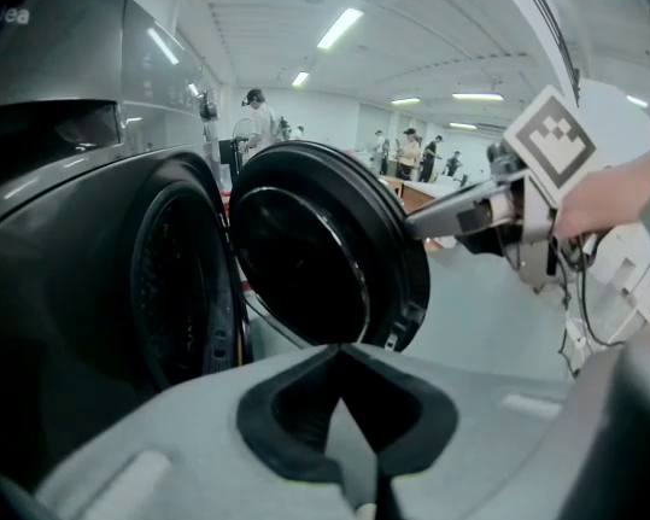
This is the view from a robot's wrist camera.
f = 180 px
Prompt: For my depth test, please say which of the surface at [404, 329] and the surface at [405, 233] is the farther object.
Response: surface at [404, 329]

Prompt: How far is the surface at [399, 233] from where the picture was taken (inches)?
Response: 7.5

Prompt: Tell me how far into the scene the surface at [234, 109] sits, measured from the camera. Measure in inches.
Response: 139.9

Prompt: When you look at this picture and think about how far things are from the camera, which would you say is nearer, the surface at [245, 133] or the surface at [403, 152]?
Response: surface at [245, 133]

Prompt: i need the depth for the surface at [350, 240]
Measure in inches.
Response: 7.9

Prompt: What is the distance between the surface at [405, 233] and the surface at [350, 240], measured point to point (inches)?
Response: 2.5

